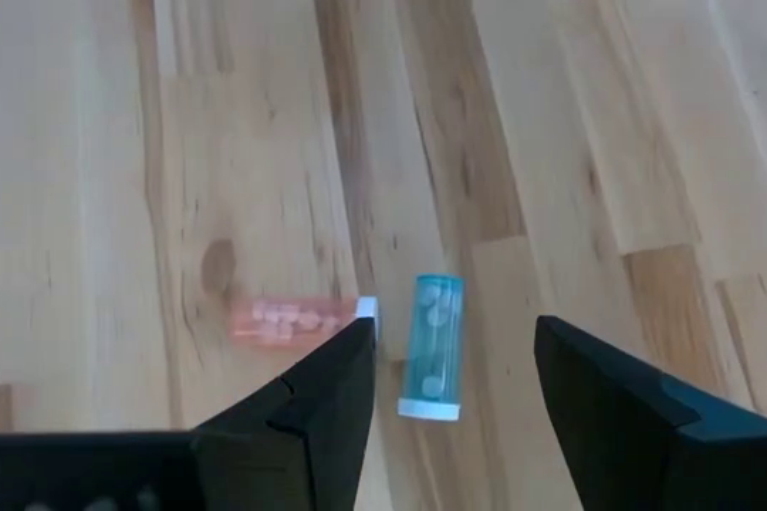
1. Which direction, right or left, do you sweep the pink bottle at pixel column 273, row 321 to get it farther from the gripper, as the camera sees it?
left
2. If this photo were flipped left to right, would the pink bottle at pixel column 273, row 321 appear to the right or left of the pale teal bottle at pixel column 431, row 396?
right
